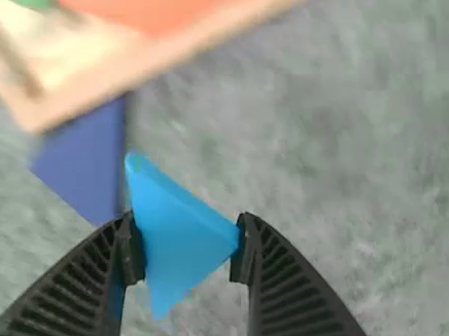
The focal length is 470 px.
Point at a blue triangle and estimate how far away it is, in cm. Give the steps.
Position in the image: (190, 238)
Edge pixels: (142, 236), (227, 220)
Span in pixels = sqrt((227 - 142)^2 + (236 - 220)^2) = 86 px
Real span: about 2.2 cm
Distance = focal length * real span / span in pixels = 470 * 2.2 / 86 = 12.0 cm
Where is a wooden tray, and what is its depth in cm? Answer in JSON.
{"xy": [39, 105], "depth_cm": 17.2}
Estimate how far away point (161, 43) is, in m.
0.161
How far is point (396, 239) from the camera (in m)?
0.208
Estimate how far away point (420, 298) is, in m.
0.222
